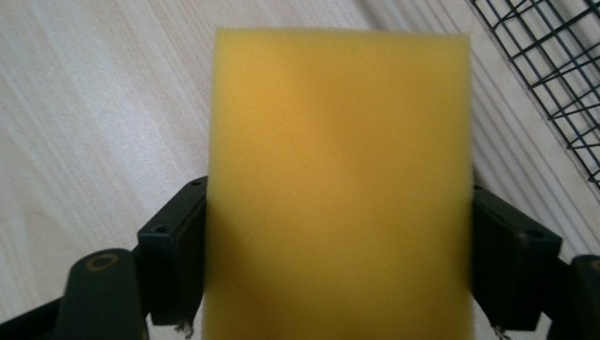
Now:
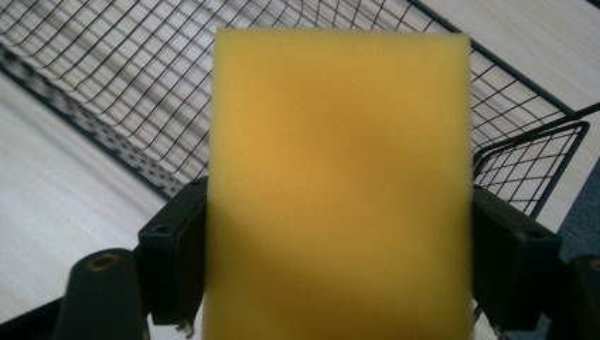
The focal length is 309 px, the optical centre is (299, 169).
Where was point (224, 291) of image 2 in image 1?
moved
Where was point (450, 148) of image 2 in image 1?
moved
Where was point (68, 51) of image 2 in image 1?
out of view
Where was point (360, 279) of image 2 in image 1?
moved
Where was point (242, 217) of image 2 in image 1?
moved
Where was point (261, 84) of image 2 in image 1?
moved
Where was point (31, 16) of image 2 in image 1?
out of view
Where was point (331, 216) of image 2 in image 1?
moved
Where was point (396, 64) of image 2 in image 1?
moved
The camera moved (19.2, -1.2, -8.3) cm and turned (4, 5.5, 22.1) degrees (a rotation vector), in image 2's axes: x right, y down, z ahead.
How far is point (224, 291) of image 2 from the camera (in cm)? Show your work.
Match in image 1: it moved, so can't triangulate
Depth ≈ 7.3 cm
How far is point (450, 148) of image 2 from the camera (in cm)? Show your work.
Match in image 1: it moved, so can't triangulate
Depth ≈ 7.4 cm
